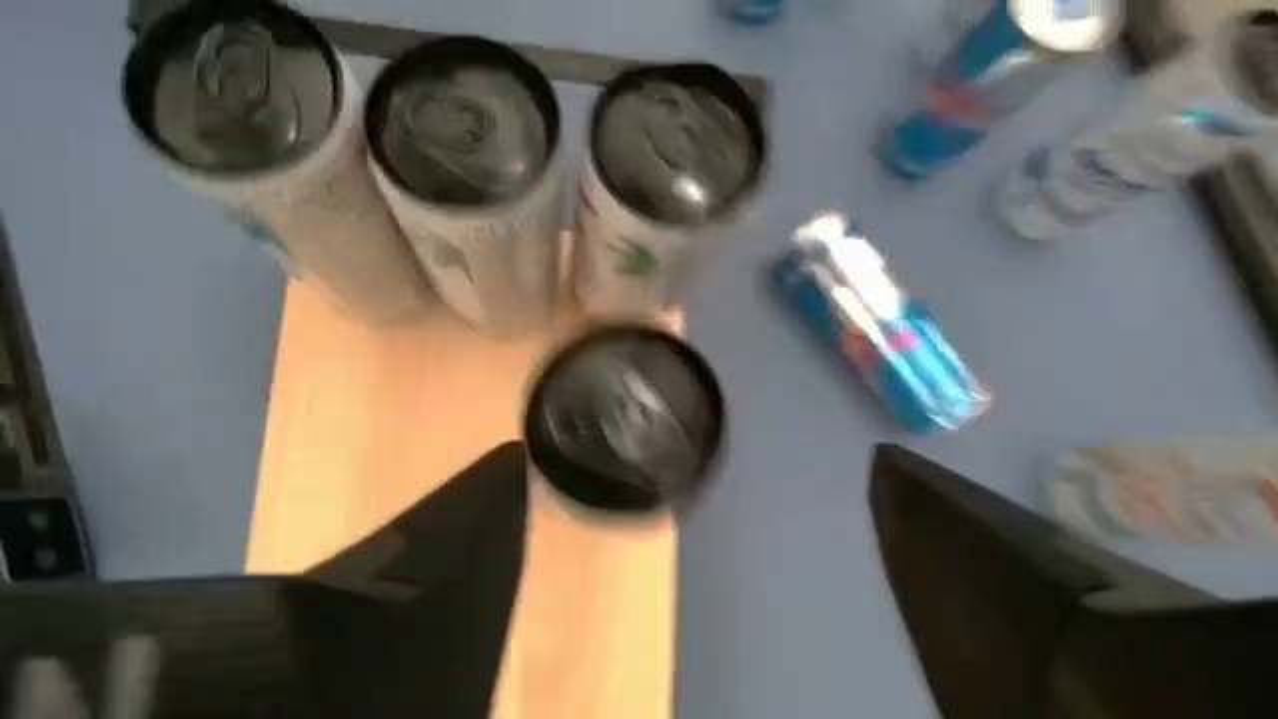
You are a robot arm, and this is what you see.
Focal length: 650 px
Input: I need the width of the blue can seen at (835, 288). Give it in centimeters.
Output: Best guess: 5.0 cm.
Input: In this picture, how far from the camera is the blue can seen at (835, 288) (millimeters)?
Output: It's 351 mm away.
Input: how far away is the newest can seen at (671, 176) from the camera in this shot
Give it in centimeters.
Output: About 17.7 cm.
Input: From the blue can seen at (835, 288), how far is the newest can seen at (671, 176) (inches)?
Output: Around 7.8 in, point to point.
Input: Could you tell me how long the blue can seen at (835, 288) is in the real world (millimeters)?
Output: It's about 134 mm long.
